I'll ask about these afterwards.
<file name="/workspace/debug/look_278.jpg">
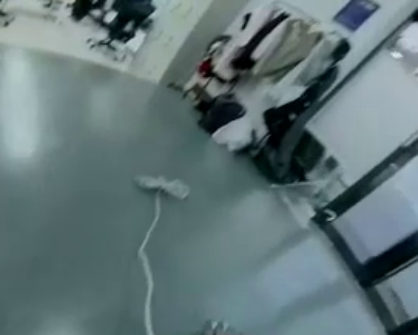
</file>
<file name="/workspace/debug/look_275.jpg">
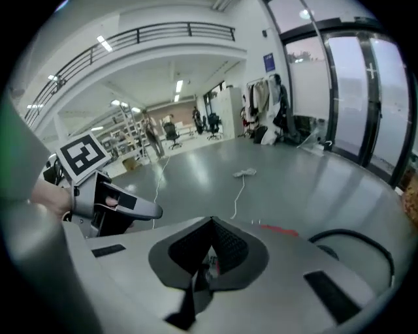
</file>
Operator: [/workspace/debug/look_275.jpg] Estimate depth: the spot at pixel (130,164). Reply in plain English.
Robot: The spot at pixel (130,164) lies at roughly 209cm from the camera.
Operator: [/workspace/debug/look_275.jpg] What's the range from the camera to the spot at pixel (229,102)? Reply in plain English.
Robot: The spot at pixel (229,102) sits 278cm from the camera.
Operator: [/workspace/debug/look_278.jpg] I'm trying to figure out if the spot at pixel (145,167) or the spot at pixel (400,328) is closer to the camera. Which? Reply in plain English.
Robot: Comparing the spot at pixel (145,167) and the spot at pixel (400,328), the smaller distance from the camera belongs to the spot at pixel (145,167).
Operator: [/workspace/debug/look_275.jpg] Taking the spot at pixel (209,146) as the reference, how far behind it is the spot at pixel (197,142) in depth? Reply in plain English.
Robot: Measured from the camera, the spot at pixel (197,142) sits behind the spot at pixel (209,146) by 170cm.
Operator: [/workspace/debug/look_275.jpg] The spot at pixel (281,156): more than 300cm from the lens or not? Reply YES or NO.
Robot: NO.
